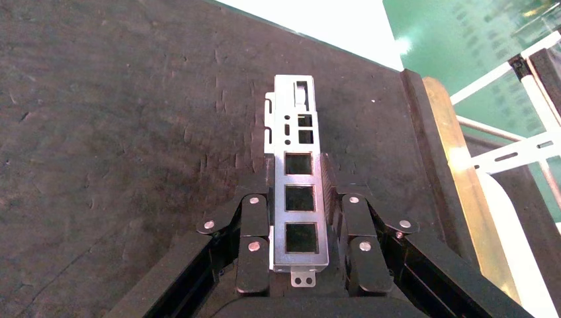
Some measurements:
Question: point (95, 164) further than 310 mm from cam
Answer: no

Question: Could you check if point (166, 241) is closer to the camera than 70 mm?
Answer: no

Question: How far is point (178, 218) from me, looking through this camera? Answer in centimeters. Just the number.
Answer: 15.3

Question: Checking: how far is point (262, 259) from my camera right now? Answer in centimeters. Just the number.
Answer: 9.0

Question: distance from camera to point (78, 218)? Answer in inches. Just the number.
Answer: 5.2

